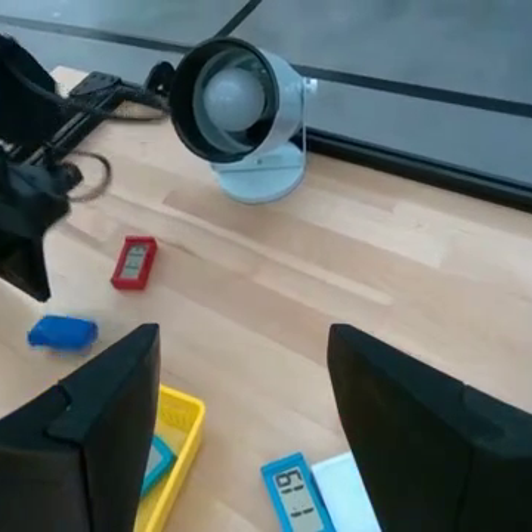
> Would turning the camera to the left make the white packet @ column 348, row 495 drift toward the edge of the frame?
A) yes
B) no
A)
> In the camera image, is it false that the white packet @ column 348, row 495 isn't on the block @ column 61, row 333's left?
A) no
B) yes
A)
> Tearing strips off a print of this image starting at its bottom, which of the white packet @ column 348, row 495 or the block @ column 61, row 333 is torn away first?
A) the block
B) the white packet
B)
